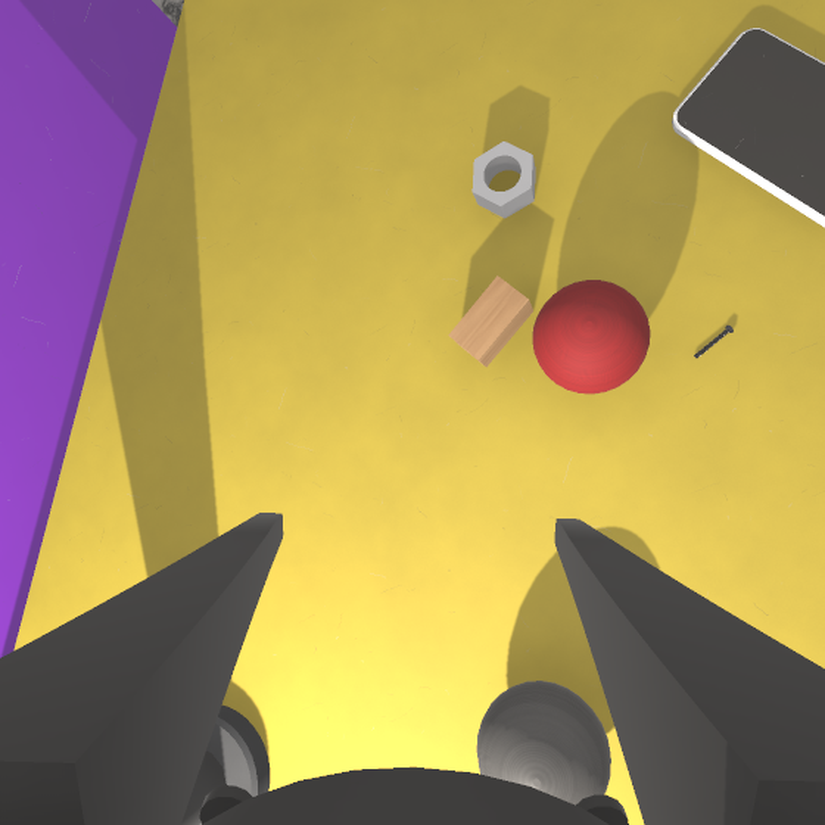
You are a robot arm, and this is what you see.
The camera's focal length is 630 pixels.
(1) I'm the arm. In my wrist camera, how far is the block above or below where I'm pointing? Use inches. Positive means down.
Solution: -0.8
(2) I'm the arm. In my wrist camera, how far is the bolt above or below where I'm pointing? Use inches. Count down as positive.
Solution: -0.4
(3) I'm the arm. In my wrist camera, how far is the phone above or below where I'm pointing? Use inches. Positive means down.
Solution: -5.5
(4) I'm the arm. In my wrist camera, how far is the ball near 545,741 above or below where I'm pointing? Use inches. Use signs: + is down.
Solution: 7.1
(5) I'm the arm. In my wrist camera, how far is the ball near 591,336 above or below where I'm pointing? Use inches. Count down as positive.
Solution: -0.7
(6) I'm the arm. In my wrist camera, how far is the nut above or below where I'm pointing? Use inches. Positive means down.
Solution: -4.7
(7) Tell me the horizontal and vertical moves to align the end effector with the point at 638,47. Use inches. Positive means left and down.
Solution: (-5.6, -7.5)
